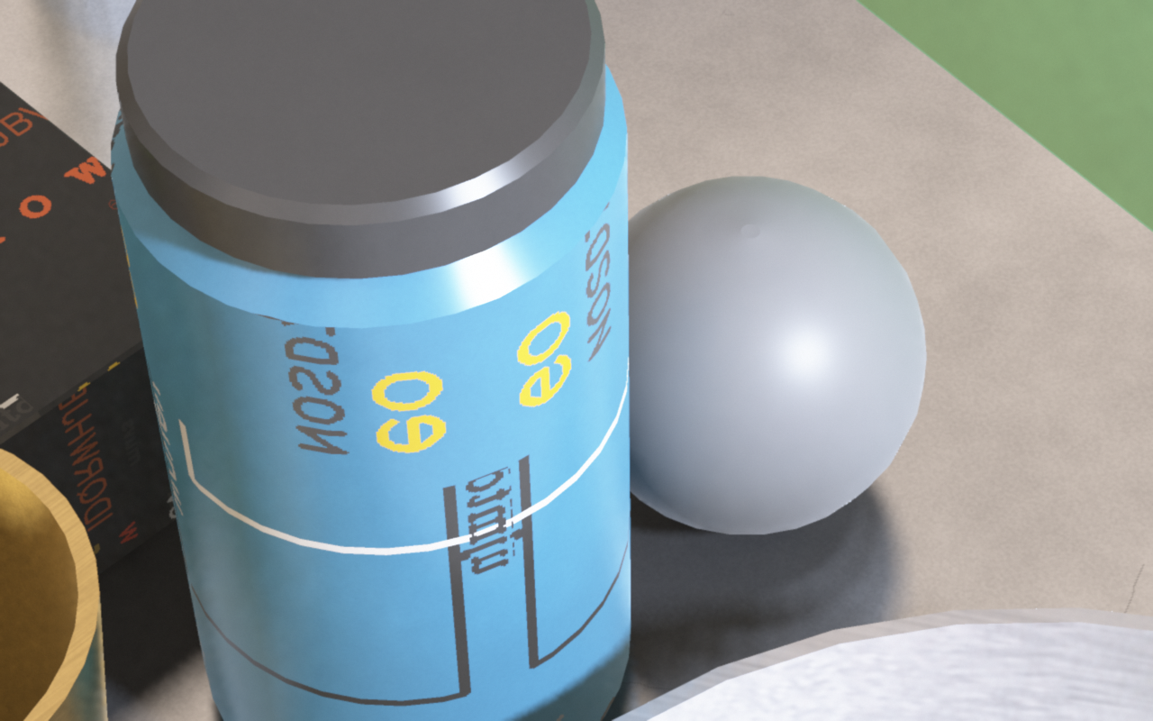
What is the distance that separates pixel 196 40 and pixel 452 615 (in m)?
0.105

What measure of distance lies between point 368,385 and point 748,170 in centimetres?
21.4

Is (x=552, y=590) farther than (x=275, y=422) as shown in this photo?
Yes

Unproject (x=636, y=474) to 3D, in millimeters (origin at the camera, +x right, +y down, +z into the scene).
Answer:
(11, 21, 545)

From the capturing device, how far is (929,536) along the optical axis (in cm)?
57.3

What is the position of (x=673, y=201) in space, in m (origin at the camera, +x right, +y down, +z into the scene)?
(0.018, -0.029, 0.548)

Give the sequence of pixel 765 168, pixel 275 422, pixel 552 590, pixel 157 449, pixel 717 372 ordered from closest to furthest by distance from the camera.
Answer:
pixel 275 422 → pixel 552 590 → pixel 717 372 → pixel 157 449 → pixel 765 168

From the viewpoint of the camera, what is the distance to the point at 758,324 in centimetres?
52.6

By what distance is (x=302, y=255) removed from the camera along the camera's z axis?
1.394ft

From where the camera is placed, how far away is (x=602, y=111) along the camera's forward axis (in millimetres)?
444

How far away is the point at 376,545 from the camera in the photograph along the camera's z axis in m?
0.469

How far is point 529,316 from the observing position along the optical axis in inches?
17.39

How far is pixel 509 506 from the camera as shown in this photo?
470 millimetres

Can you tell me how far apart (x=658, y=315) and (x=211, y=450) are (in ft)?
0.324

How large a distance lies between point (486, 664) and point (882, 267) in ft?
0.350

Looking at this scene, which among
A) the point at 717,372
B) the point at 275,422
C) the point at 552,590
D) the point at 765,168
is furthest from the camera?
the point at 765,168

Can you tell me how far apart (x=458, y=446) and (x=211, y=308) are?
4.4cm

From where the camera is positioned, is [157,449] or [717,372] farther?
[157,449]

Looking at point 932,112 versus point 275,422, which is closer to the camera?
point 275,422

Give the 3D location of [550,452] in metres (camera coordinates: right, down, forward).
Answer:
(-0.004, 0.014, 0.469)

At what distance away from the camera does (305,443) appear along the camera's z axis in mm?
452

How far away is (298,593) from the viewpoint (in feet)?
1.584

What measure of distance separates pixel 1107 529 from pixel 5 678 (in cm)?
21.4
